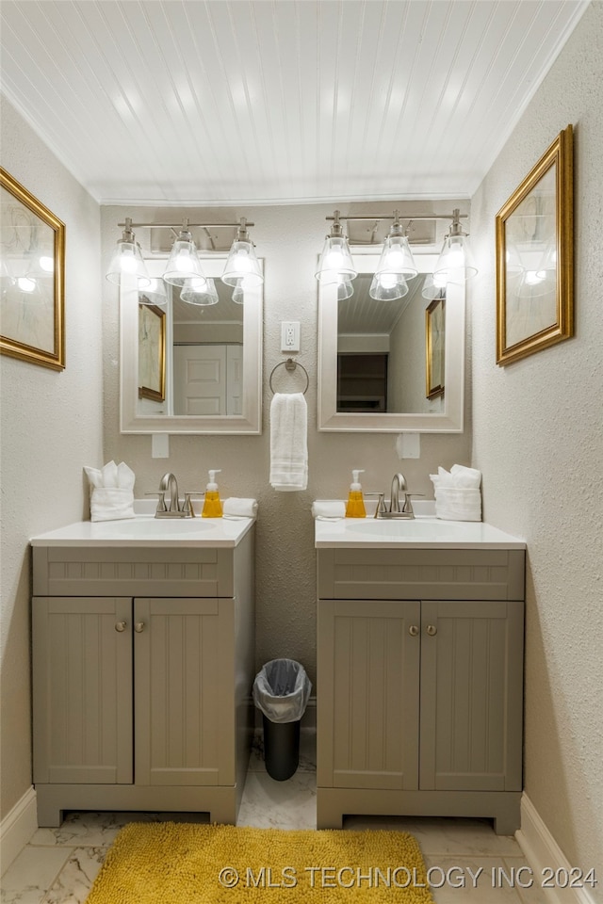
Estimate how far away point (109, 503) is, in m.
1.780
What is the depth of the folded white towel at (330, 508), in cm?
177.6
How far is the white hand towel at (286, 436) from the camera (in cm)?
175.0
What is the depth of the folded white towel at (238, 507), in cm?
180.1
